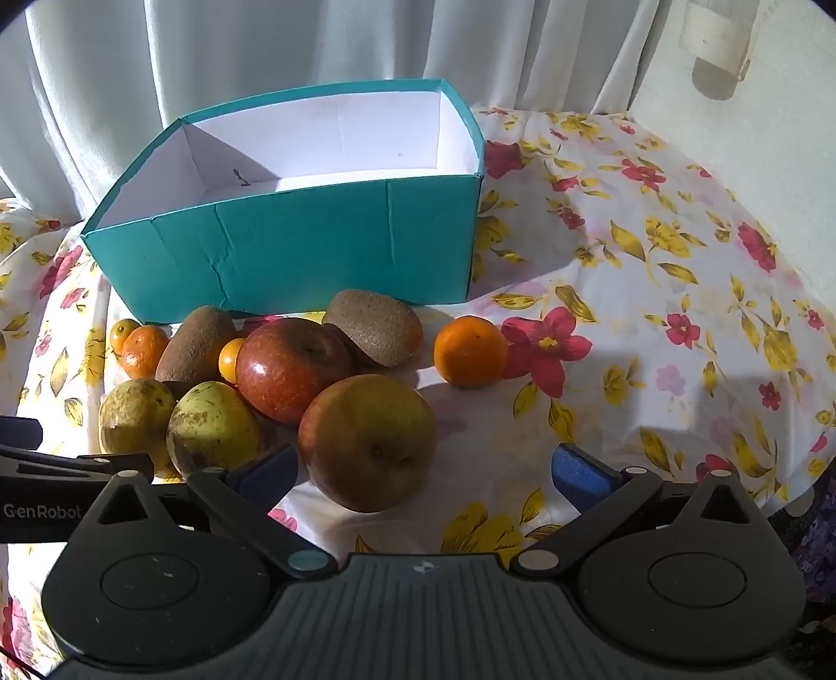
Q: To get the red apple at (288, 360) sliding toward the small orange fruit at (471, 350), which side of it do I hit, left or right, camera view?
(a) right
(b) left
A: (b)
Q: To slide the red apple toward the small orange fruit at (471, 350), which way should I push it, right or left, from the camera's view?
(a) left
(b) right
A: (b)
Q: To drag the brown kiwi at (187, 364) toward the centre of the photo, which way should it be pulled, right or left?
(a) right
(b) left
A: (a)
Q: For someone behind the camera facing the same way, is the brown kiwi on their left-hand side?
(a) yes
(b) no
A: (a)
